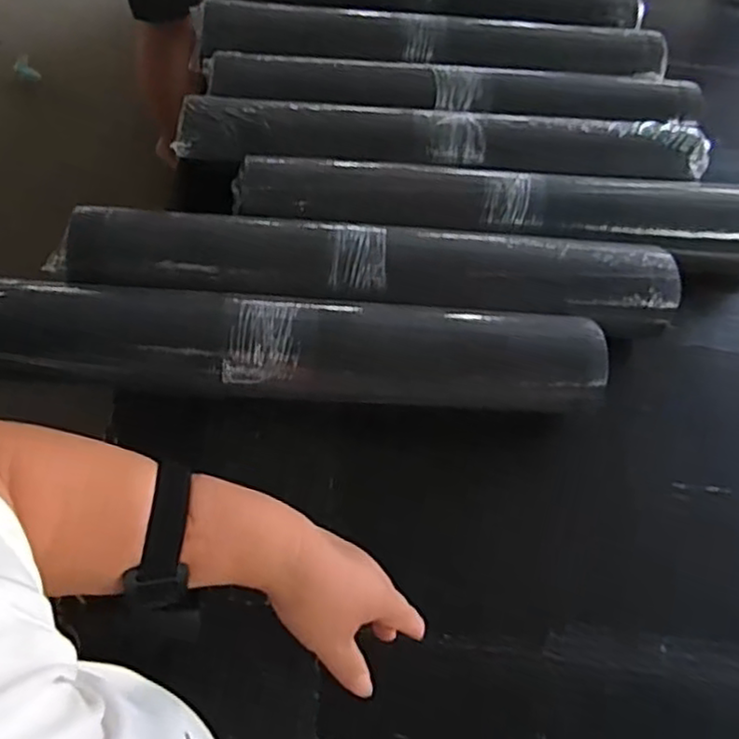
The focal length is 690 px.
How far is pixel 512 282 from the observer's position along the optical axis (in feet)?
2.29

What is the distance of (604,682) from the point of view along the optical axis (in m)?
0.57

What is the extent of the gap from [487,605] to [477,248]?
32.4 cm

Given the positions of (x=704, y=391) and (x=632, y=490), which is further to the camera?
(x=704, y=391)

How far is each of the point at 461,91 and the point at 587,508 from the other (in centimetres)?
49.1

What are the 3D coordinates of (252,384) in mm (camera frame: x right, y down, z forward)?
(-102, 13, 584)

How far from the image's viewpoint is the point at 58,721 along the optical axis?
0.599 ft

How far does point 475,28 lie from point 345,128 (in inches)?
10.02

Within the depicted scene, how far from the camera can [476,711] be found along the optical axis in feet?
1.80

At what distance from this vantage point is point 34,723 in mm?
172

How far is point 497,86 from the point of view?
82.3cm

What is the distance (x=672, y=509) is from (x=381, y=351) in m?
0.30

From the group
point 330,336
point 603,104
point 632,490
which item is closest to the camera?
point 330,336

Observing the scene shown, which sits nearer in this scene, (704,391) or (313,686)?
(313,686)

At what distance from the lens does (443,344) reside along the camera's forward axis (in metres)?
0.62

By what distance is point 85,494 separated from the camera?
34.4cm

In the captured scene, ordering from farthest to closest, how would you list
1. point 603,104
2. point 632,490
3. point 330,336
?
point 603,104 → point 632,490 → point 330,336

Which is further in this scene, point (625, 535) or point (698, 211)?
point (698, 211)

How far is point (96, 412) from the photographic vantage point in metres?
0.61

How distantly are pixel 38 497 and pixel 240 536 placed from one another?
0.11 m

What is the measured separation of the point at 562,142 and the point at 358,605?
577 mm

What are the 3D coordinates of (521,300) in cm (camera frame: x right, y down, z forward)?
(14.6, -6.8, 70.5)

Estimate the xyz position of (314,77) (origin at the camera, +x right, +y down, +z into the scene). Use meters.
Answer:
(-0.066, -0.345, 0.801)
